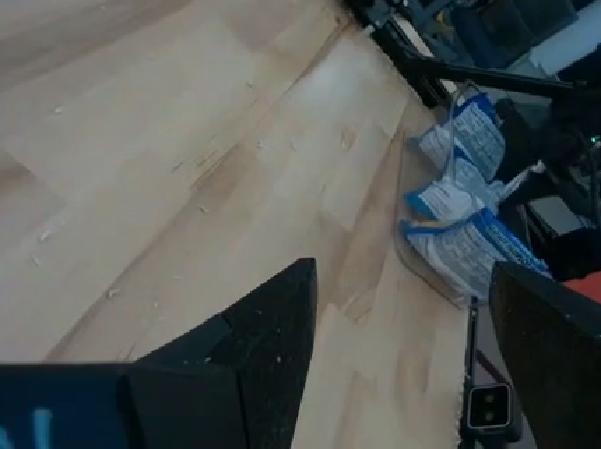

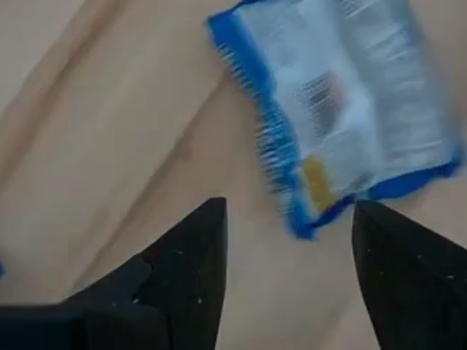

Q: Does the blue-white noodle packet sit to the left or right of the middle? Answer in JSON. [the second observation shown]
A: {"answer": "right"}
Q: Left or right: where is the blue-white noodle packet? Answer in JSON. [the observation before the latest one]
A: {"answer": "right"}
